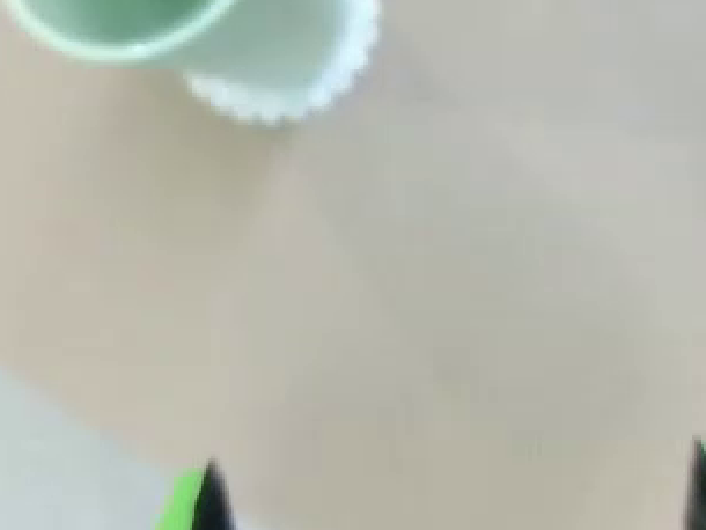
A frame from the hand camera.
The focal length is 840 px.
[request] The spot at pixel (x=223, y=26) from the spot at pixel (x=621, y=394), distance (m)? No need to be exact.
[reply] It comes to 0.24 metres.
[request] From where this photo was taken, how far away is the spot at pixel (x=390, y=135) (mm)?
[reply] Roughly 367 millimetres from the viewpoint.
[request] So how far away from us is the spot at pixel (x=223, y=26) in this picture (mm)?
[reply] It's about 226 millimetres away.
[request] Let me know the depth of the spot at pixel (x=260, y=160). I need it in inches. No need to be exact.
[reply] 15 inches, roughly.
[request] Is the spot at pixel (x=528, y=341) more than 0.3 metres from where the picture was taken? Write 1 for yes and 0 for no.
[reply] 1
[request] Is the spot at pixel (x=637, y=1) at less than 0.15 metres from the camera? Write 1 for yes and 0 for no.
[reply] 0
